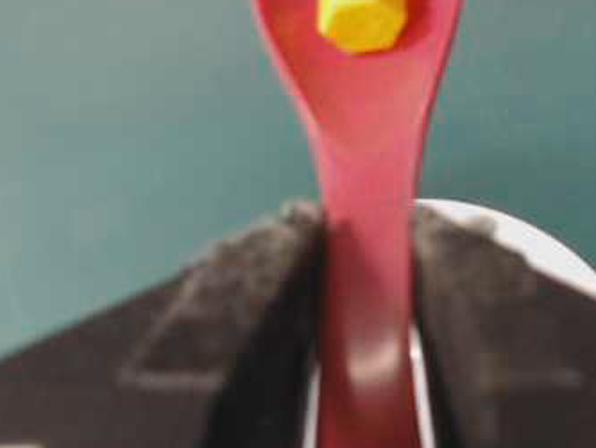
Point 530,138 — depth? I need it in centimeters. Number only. 45.7
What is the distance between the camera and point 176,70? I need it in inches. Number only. 20.1
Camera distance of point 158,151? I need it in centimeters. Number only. 49.0
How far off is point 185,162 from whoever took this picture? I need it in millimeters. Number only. 485
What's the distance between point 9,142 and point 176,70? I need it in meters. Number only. 0.077
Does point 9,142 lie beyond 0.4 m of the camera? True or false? True.
